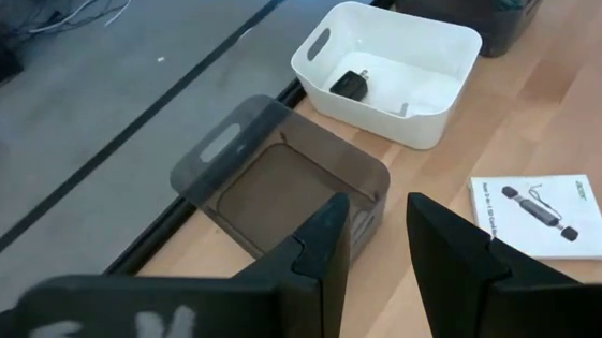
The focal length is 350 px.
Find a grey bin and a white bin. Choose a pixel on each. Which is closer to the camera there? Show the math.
Grey bin: at (263, 184), depth ≈ 41.2 cm
White bin: at (415, 53), depth ≈ 45.9 cm
Comparison: 41.2 < 45.9
Closer: grey bin
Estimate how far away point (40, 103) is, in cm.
196.4
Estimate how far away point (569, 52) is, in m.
0.458
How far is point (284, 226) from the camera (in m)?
0.379
